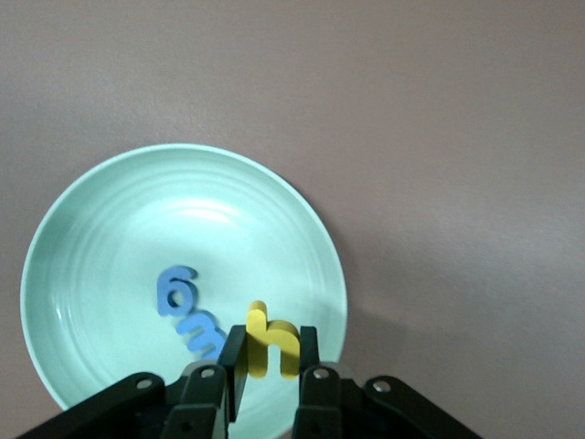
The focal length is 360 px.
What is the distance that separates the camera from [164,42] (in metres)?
0.23

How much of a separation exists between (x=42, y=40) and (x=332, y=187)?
0.699ft

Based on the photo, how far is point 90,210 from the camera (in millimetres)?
223

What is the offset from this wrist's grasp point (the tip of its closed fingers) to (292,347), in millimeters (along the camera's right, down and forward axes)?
(9, -11, -17)

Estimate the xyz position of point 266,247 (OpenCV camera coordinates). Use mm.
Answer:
(-19, 16, 235)

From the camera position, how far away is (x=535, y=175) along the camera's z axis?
0.782ft

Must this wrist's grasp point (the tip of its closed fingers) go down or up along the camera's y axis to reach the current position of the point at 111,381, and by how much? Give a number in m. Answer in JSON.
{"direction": "down", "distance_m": 0.045}

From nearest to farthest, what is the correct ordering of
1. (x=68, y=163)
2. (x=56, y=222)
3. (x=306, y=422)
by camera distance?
(x=306, y=422) < (x=56, y=222) < (x=68, y=163)

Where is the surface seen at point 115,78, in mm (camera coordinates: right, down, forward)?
(-119, -96, 232)

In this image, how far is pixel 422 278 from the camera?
24.2 centimetres

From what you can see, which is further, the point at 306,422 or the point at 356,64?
the point at 356,64

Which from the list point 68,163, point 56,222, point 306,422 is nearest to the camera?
point 306,422

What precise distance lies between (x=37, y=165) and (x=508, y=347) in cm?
34.6

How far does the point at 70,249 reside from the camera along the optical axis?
226mm

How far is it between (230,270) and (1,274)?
0.519 feet

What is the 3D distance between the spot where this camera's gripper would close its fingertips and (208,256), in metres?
0.10

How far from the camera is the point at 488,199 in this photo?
239 mm

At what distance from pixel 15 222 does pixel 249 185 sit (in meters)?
0.16

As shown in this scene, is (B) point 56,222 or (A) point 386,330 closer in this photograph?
(B) point 56,222

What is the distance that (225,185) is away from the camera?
22.8 cm

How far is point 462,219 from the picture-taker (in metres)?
0.24

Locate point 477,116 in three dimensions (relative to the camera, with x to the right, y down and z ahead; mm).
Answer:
(122, -71, 235)

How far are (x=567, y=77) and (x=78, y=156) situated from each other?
1.086ft

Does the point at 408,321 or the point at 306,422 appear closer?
the point at 306,422

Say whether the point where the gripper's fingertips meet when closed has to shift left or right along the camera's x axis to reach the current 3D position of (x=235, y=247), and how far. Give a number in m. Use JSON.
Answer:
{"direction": "left", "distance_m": 0.029}

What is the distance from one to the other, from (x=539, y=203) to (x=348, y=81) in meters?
0.15

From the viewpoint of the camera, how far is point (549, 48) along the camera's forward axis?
233 millimetres
